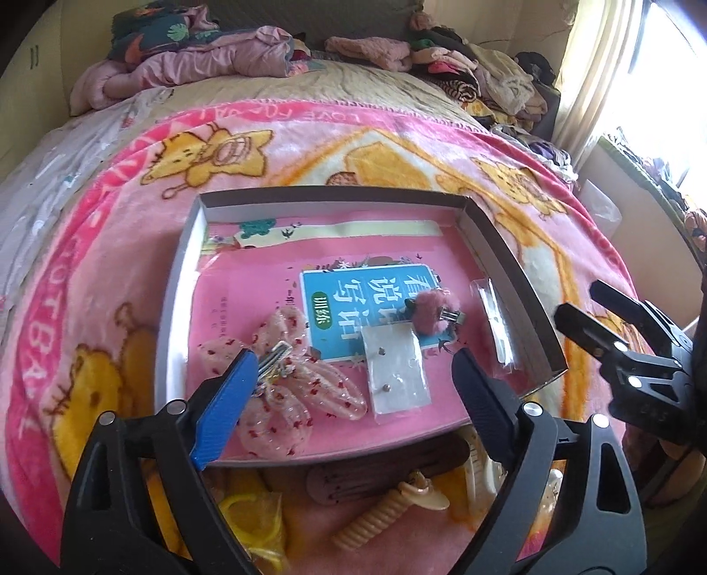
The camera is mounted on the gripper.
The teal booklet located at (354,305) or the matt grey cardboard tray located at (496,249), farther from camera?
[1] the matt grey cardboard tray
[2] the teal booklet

1

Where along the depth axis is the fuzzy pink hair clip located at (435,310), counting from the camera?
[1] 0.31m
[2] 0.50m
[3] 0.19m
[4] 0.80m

3

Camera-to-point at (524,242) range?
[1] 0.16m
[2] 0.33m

2

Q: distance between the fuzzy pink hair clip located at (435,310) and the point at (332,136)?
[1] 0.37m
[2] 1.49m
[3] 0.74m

1

